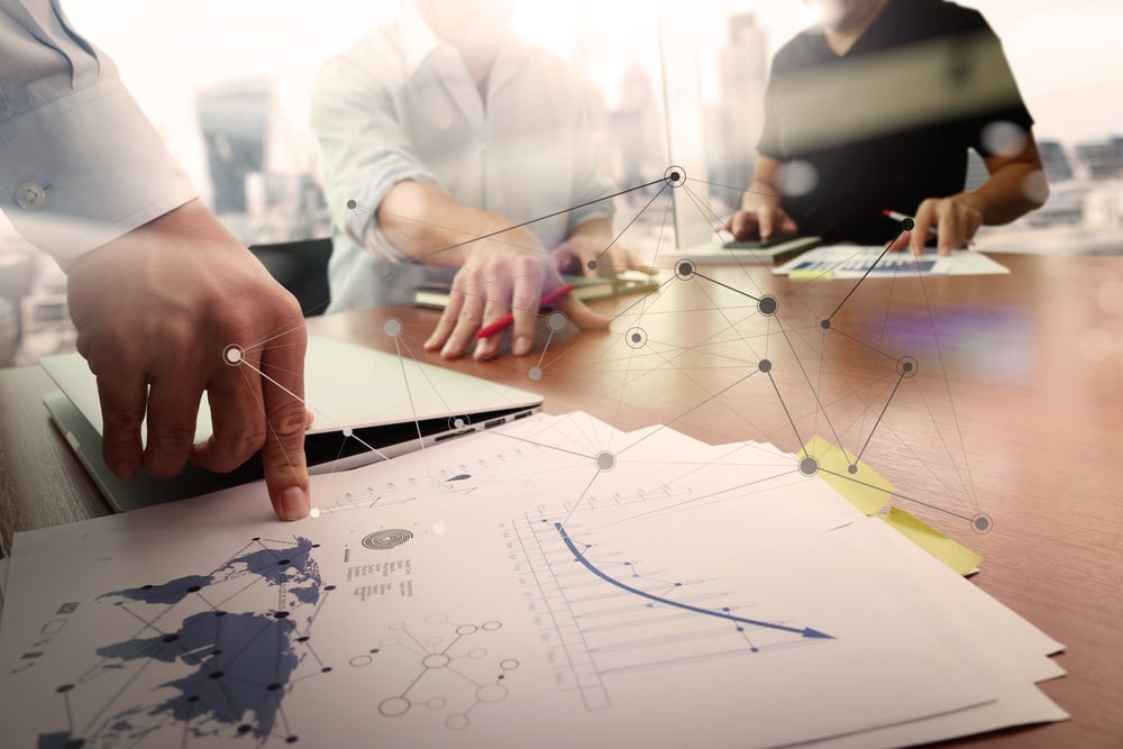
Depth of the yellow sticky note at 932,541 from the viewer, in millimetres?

527

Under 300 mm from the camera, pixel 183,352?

No

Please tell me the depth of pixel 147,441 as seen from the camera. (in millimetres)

599

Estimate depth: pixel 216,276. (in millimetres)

586

